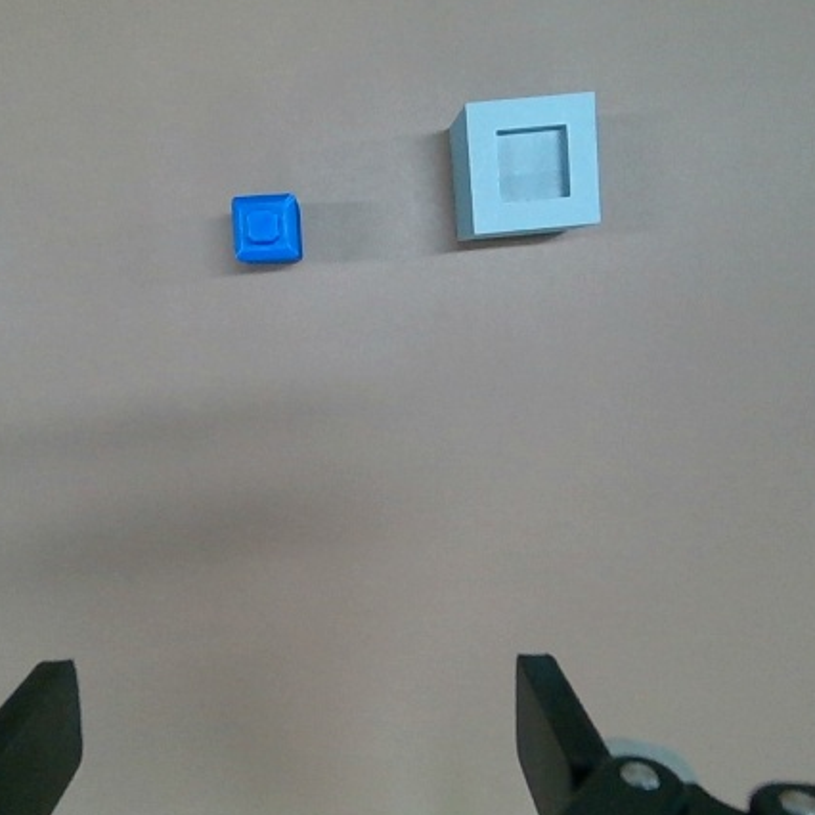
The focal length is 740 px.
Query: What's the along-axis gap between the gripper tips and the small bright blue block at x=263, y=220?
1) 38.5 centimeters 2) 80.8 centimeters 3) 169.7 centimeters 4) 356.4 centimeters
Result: 1
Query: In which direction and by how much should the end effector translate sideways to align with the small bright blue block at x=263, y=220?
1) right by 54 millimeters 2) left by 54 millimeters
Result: 2
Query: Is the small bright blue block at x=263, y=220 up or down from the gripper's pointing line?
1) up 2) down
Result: 1
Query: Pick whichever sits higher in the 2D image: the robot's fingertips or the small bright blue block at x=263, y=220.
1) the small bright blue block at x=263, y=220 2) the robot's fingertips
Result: 1
